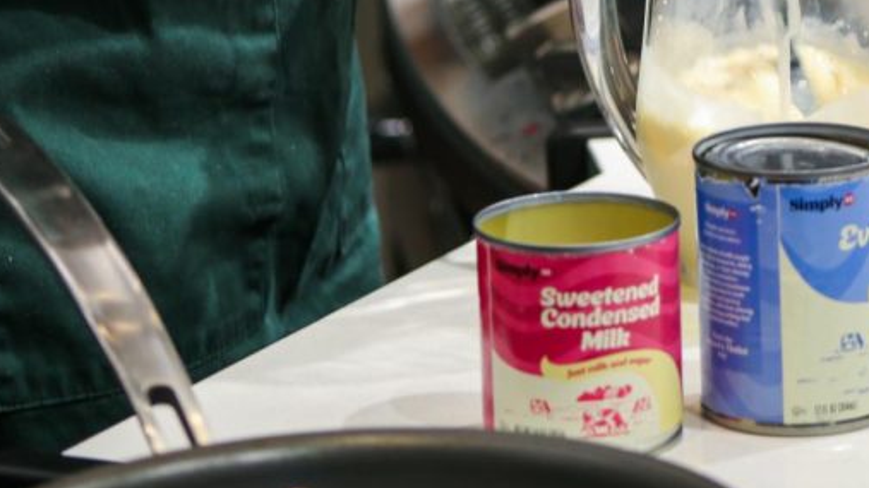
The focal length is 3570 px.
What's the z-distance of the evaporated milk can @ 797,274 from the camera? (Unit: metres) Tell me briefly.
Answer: I'd say 1.27m.
